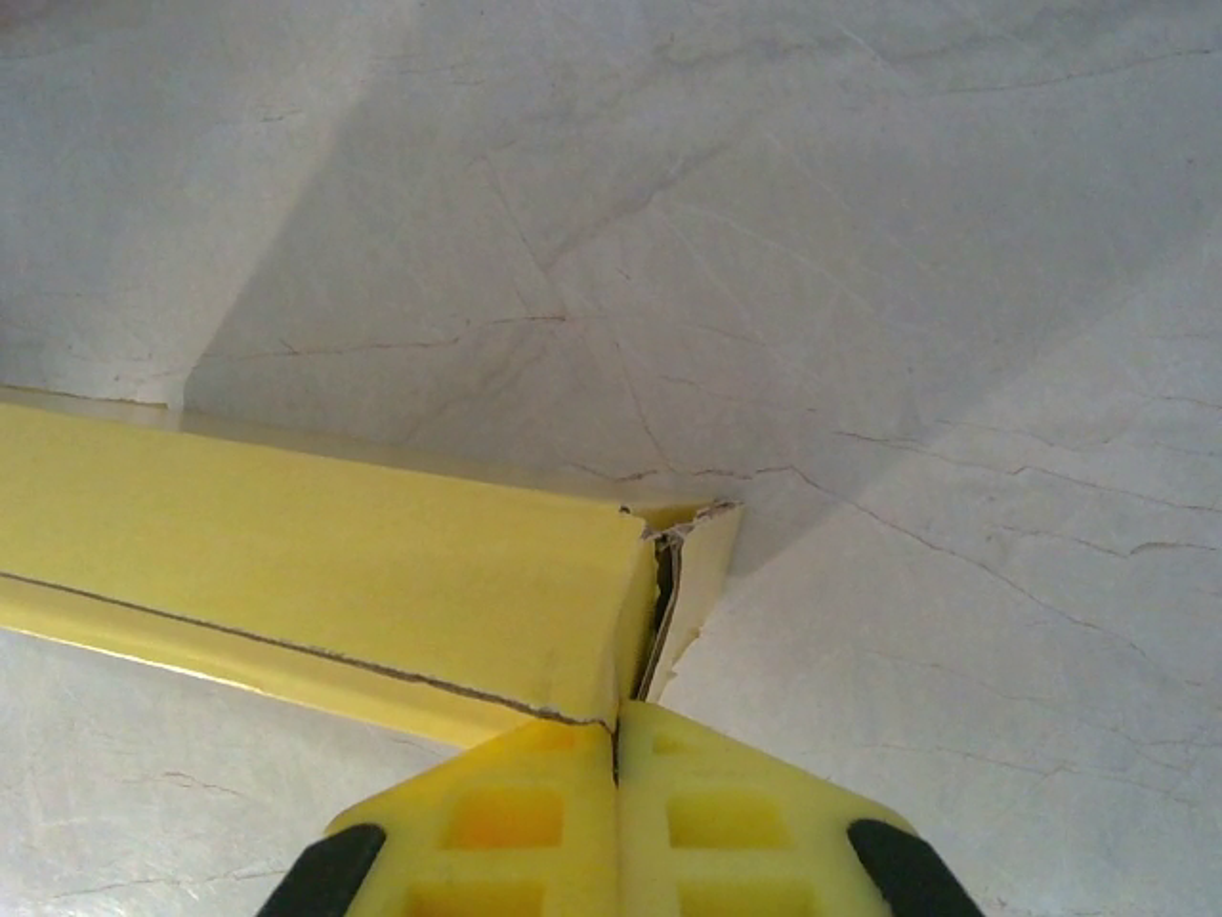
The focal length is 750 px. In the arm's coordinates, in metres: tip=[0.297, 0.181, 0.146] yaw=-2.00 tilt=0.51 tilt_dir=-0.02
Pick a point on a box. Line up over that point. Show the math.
Box: at (327, 554)
Where the gripper would land: (706, 587)
Gap right in the image ≈ -0.036 m
Gap up in the image ≈ 0.023 m
Image right, in the arm's axes = (cos(yaw), sin(yaw)) = (cos(-2.00), sin(-2.00)) = (-0.416, -0.909)
Image up, in the arm's axes = (-sin(yaw), cos(yaw)) = (0.909, -0.416)
Move = gap right * image right + gap up * image up = -0.036 * (-0.416, -0.909) + 0.023 * (0.909, -0.416) = (0.036, 0.023) m
Goal = tip + move = (0.297, 0.181) + (0.036, 0.023) = (0.333, 0.204) m
Distance to move = sqrt(0.036^2 + 0.023^2) = 0.043 m
Already lined up (within 0.02 m)? 0.043 >= 0.02, so no
